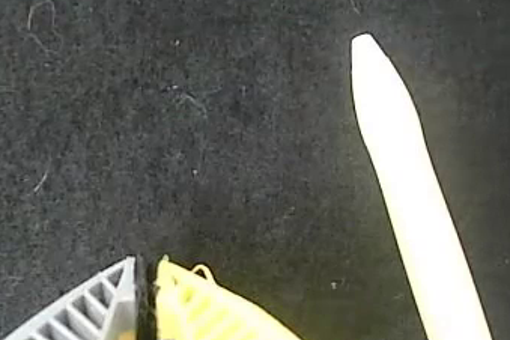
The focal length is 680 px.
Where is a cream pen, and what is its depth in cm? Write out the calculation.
Position in the image: (431, 262)
Edge pixels: (414, 296), (472, 277)
Apparent size = sqrt((472 - 414)^2 + (296 - 277)^2) = 61 px
Real size: about 1.3 cm
Depth = focal length * real size / apparent size = 680 * 1.3 / 61 = 14.5 cm
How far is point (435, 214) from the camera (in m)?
0.153
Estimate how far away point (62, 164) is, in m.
0.176
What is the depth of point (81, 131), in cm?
17.6
